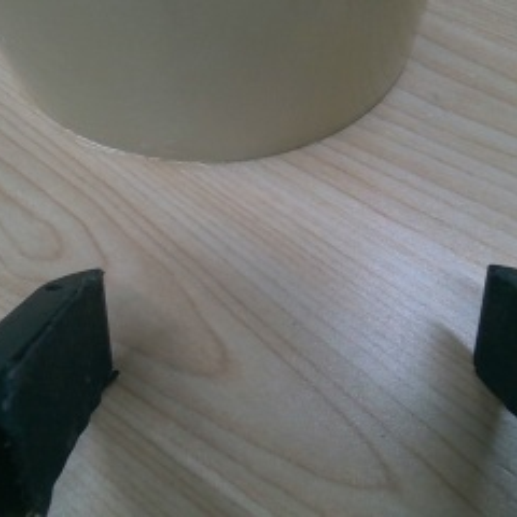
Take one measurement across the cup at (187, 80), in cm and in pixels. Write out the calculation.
Physical size ≈ 10.4 cm
Opposite edges: (22, 80), (395, 80)
Apparent size = 395 - 22 = 373 px
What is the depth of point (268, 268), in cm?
11.3
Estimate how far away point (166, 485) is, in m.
0.090
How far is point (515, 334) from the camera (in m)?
0.078
